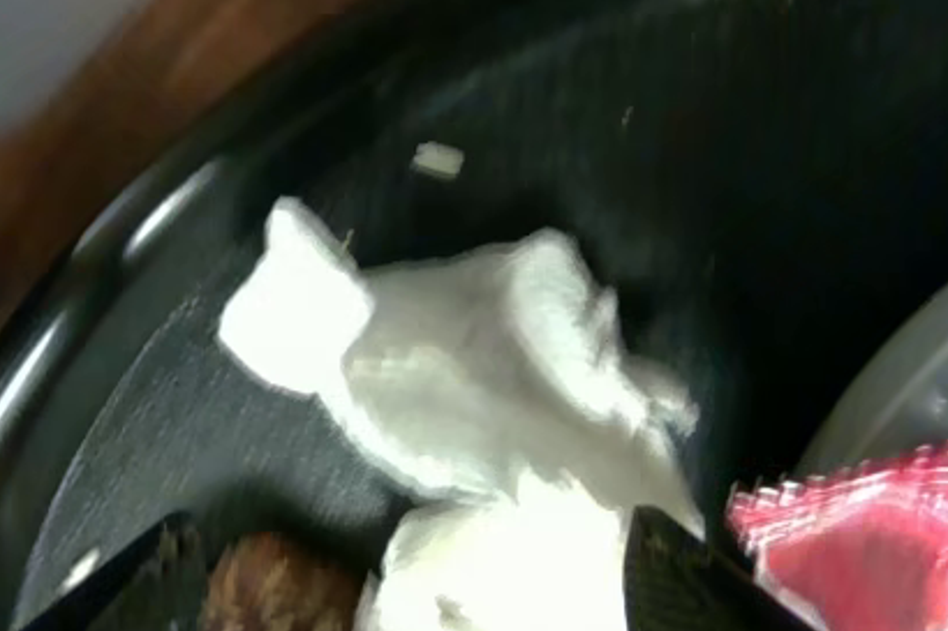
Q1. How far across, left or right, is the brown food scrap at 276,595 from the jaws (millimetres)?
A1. Roughly 23 millimetres left.

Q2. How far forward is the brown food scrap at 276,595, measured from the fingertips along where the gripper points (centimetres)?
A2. Looks like 1.8 centimetres.

